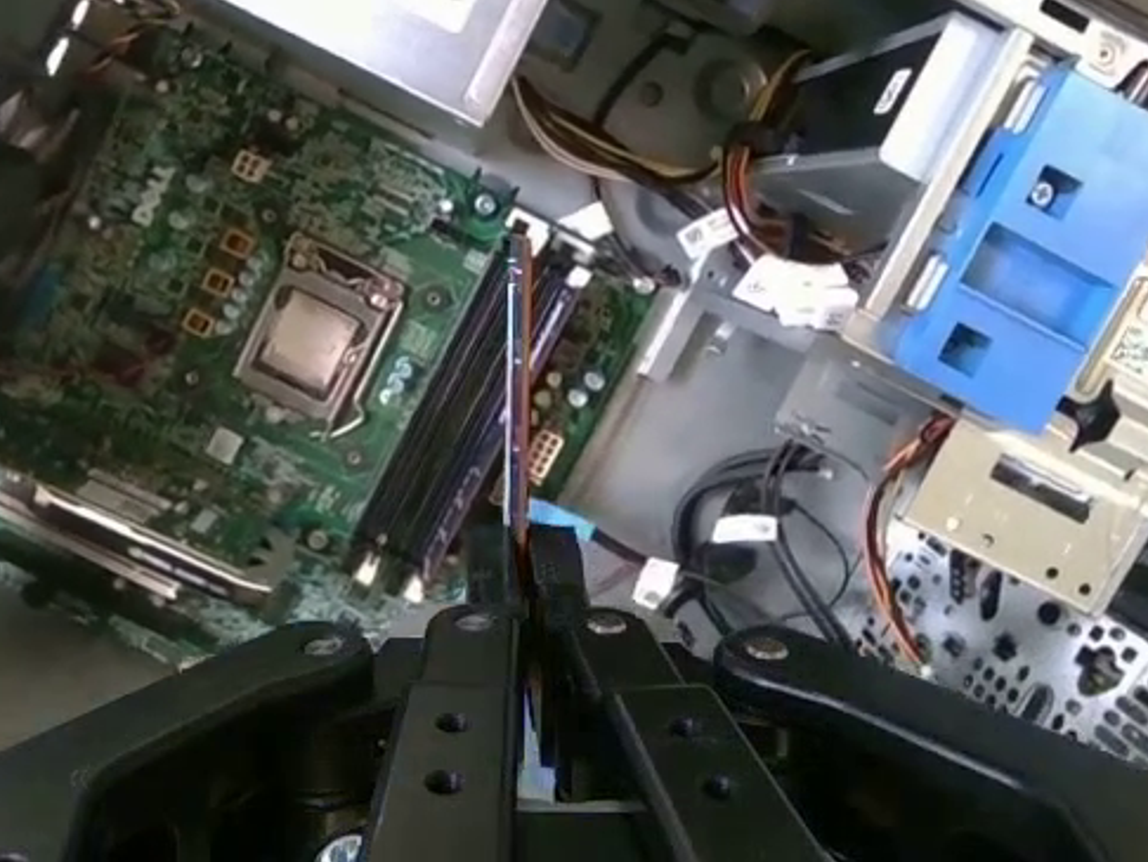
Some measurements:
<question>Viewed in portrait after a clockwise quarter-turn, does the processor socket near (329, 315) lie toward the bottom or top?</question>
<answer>Top</answer>
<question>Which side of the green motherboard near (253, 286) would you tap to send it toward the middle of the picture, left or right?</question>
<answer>Left</answer>
